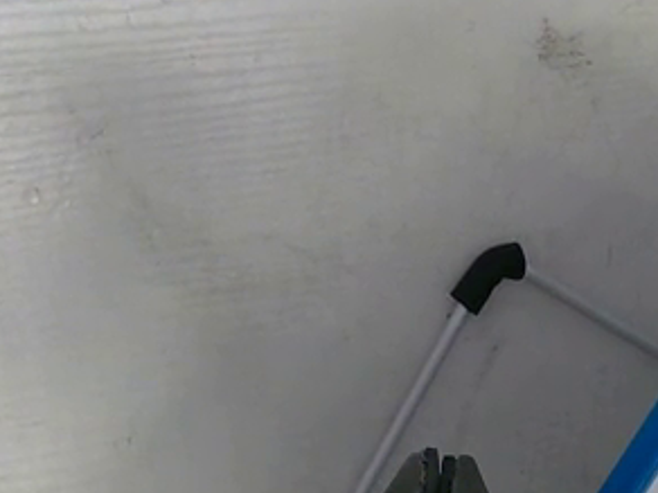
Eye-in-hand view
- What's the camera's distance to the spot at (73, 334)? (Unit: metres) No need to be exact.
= 0.25
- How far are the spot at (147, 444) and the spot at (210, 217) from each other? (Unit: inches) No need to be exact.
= 3
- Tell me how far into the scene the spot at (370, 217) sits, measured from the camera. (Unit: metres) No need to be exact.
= 0.26
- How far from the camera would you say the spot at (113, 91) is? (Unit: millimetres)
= 246
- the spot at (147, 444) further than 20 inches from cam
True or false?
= false
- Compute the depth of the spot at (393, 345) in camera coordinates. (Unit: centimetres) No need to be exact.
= 27
